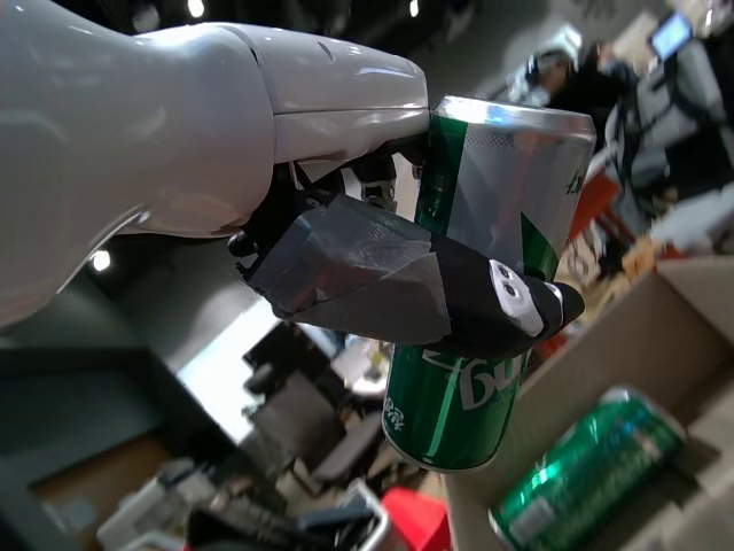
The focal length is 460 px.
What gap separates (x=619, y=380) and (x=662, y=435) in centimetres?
5.8

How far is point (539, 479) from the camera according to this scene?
307mm

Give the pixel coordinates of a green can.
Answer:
(457, 402)

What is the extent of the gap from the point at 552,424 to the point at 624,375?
0.066m

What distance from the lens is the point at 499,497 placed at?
1.113ft

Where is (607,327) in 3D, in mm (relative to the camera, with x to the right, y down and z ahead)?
(176, 40, 343)

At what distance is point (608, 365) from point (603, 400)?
0.032 meters

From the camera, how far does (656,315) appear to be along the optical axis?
34.1cm

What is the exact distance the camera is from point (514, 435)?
344 mm

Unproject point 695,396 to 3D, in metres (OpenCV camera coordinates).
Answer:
(0.236, 0.090, 0.331)

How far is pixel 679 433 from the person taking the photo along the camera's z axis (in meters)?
0.290

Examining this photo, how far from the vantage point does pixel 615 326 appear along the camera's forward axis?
343mm

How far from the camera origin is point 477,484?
0.339 metres

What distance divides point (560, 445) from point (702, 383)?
12.2 cm

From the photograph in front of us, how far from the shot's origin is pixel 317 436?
113.95 inches
